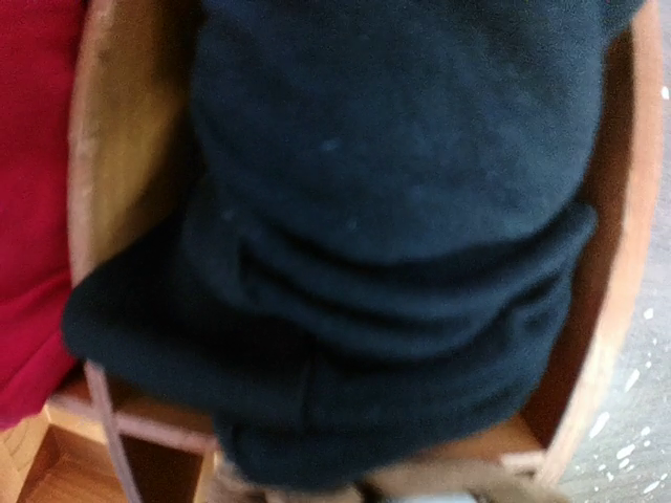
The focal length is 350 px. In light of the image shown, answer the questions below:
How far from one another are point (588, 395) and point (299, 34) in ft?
0.219

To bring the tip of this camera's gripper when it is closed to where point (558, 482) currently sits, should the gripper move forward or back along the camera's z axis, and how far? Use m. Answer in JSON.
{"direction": "forward", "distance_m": 0.023}

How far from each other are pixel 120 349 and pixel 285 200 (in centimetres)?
3.0

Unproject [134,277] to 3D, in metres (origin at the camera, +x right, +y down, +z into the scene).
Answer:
(-0.031, 0.002, 0.045)

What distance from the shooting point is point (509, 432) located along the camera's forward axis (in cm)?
5.6

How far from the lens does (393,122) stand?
0.028 metres

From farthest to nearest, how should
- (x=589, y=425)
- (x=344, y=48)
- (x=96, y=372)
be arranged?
(x=589, y=425), (x=96, y=372), (x=344, y=48)

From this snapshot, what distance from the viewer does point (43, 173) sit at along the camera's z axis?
41 mm

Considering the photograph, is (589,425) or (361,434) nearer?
(361,434)

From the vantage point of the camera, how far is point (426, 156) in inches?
1.17

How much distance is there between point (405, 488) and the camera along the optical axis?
0.043 m

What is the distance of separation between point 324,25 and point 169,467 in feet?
0.305

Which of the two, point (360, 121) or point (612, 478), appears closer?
point (360, 121)

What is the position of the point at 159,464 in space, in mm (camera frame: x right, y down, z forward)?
(-43, 47, 65)

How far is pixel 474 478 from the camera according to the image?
0.150ft

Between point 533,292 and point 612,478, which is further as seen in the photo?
point 612,478

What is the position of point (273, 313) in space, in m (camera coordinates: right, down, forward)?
(-0.008, 0.006, 0.039)

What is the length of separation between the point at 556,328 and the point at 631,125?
0.032m

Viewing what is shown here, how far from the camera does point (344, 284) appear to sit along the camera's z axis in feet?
0.116

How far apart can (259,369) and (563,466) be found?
0.488ft

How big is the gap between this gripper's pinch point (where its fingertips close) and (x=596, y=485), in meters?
0.139

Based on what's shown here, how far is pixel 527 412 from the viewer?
0.059 metres

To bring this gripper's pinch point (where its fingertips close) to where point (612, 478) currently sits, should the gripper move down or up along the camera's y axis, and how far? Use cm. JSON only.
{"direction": "down", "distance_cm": 5.7}

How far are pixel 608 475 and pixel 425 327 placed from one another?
175mm

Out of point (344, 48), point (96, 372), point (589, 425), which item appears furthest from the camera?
point (589, 425)

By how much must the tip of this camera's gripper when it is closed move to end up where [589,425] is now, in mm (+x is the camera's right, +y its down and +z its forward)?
(97, 14, 14)

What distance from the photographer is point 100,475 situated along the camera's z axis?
0.111m
